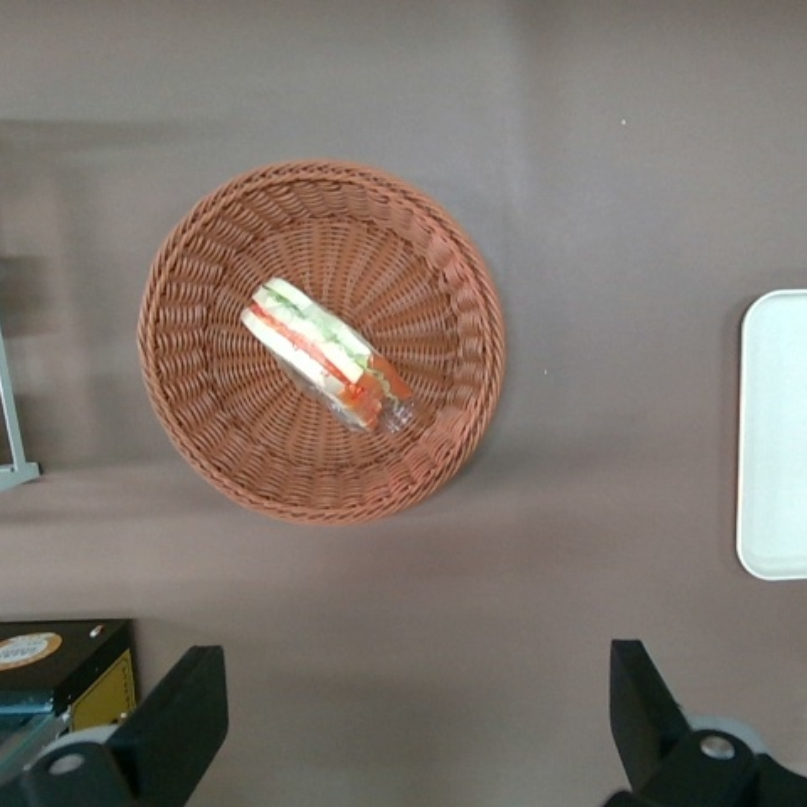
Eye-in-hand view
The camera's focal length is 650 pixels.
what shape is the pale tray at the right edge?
rectangular with rounded corners
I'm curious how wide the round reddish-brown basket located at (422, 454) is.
~11.6 in
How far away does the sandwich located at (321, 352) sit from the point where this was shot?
~18.7 in
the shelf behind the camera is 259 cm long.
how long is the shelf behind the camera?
259 cm
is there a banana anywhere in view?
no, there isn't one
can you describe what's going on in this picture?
a wrapped sandwich sits in a round woven basket on a plain greyish surface. there's a white tray partly in view on the right, and a dark box with some yellow on it at the lower left. two black gripper fingers poke in from the bottom corners.
